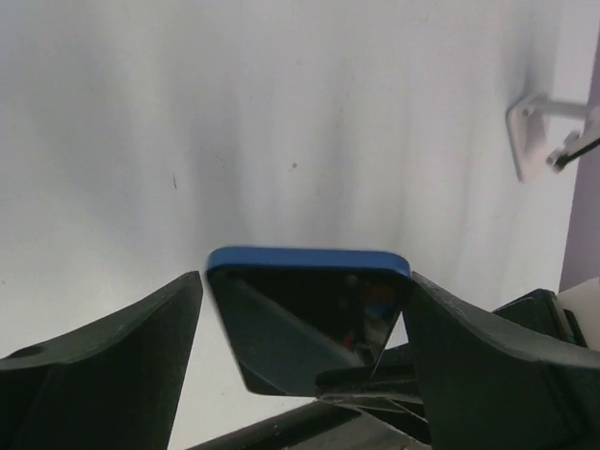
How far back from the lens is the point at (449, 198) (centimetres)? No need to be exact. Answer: 45 cm
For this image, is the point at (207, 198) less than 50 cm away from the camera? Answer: yep
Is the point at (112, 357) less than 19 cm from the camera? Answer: yep
